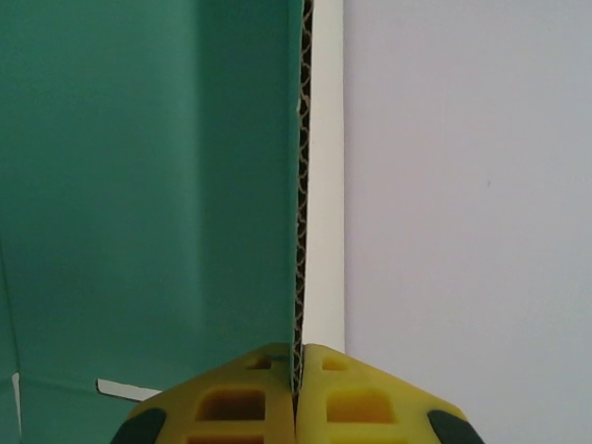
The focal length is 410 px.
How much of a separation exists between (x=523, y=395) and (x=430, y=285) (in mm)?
179

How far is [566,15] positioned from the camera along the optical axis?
0.397 meters

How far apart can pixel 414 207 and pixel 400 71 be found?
0.547 feet

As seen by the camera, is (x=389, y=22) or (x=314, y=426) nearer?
(x=314, y=426)

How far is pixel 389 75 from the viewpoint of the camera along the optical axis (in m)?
0.485

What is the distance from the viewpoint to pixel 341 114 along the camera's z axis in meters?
0.508

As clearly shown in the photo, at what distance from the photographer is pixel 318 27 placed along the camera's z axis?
0.411 m

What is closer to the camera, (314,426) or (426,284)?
(314,426)

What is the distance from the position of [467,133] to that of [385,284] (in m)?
0.222

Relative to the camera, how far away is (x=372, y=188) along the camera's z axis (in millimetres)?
529

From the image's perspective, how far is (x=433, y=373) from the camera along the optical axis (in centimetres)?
56.1

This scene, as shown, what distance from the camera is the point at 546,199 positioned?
444mm

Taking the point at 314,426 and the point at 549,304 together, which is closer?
the point at 314,426

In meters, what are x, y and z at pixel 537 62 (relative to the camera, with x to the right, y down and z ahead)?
(0.252, -0.167, 0.417)

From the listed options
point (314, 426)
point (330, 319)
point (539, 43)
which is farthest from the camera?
point (330, 319)

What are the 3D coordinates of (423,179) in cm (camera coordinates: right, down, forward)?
(15.7, -5.2, 49.9)

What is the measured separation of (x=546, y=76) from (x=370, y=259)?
29.3 centimetres

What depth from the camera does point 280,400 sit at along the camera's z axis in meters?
0.068

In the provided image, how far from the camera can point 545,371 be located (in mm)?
493

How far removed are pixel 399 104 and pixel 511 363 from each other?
0.351 m

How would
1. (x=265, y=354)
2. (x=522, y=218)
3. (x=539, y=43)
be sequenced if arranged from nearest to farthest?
(x=265, y=354), (x=539, y=43), (x=522, y=218)

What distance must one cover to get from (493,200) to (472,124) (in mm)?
91

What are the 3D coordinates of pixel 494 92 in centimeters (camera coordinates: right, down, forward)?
(21.8, -14.3, 44.1)
